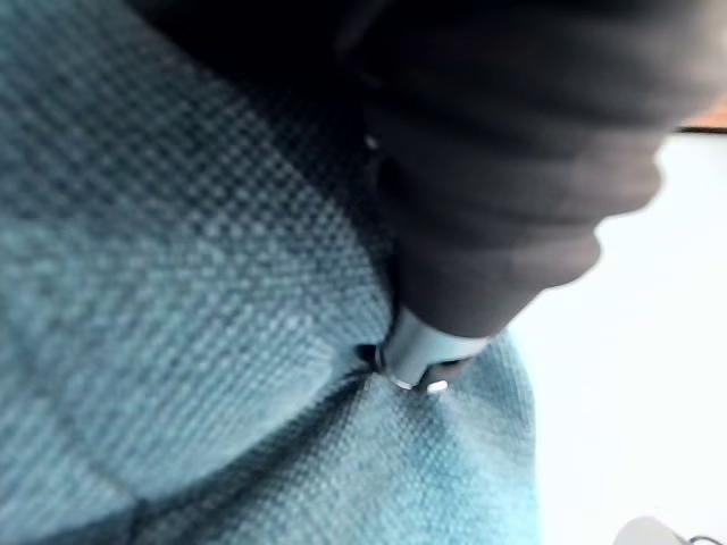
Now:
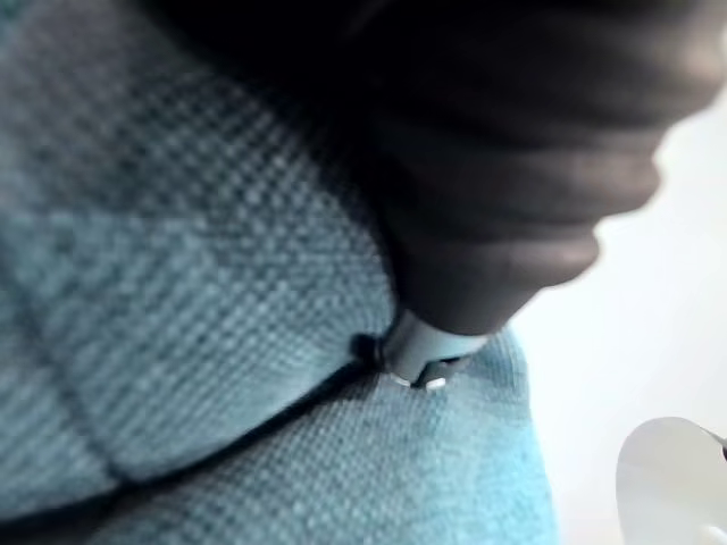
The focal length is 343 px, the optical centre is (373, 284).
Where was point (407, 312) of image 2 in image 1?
on the gripper
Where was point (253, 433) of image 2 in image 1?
on the gripper
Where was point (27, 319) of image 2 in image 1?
on the gripper
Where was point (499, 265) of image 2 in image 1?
on the gripper
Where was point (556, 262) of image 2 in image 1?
on the gripper
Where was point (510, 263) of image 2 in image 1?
on the gripper
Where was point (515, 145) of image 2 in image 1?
on the gripper
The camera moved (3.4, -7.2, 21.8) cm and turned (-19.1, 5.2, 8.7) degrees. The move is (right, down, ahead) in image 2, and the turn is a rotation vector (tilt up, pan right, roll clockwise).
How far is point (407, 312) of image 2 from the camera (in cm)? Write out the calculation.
Same point in image 1: it moves with the camera, so can't triangulate
Estimated depth ~ 7.7 cm
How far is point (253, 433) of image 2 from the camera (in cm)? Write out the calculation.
Same point in image 1: it moves with the camera, so can't triangulate
Estimated depth ~ 7.0 cm
